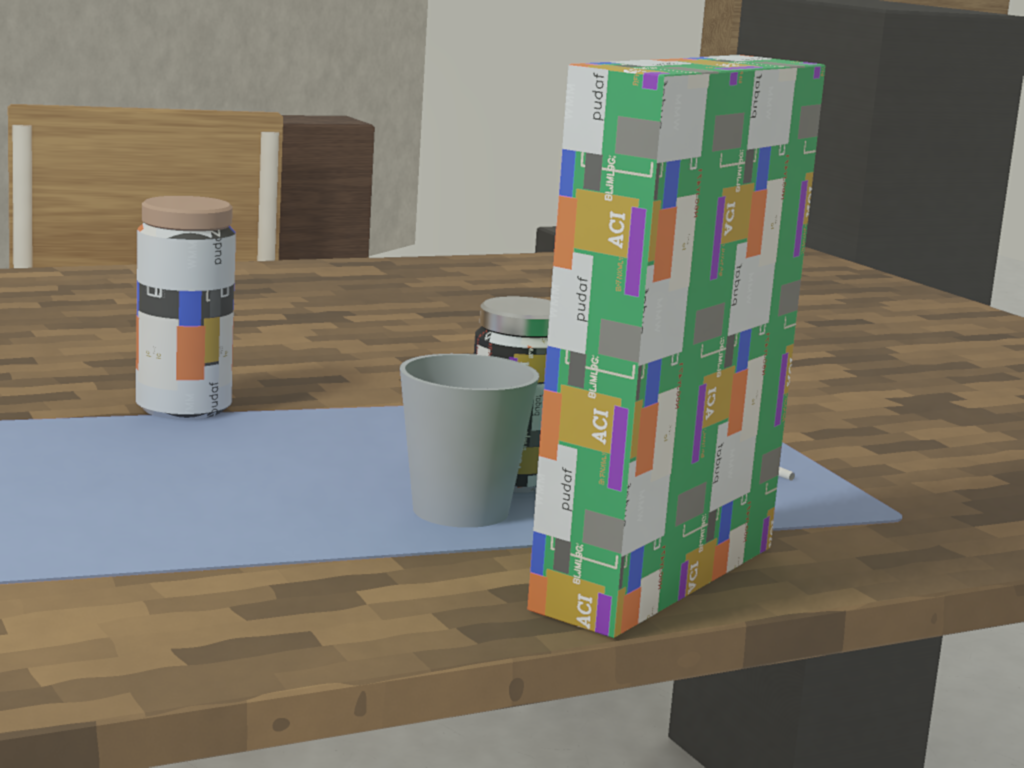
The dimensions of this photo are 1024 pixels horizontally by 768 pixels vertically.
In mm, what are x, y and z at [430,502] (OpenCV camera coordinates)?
(-50, 72, 1043)

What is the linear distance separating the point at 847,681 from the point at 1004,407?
3.152 ft

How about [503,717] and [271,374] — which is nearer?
[271,374]

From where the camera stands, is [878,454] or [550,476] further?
[878,454]

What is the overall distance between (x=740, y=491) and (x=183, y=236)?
17.27 inches

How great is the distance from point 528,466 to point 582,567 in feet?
0.697

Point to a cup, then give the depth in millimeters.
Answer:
(465, 435), 1019 millimeters

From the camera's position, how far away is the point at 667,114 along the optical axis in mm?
829

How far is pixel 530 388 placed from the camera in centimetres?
103.1

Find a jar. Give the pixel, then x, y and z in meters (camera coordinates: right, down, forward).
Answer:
(185, 307), at (-0.228, -0.053, 1.193)

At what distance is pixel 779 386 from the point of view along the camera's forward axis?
3.301 ft

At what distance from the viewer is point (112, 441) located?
1.160 metres

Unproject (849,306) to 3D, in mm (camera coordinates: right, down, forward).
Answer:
(349, -80, 1770)

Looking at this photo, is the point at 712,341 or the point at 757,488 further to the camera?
the point at 757,488

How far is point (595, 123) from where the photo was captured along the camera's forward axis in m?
0.845

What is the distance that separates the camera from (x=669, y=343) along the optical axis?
0.879m

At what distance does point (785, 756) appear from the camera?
2307mm

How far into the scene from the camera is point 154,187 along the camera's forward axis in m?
2.689

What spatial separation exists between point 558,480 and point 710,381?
10.3 cm
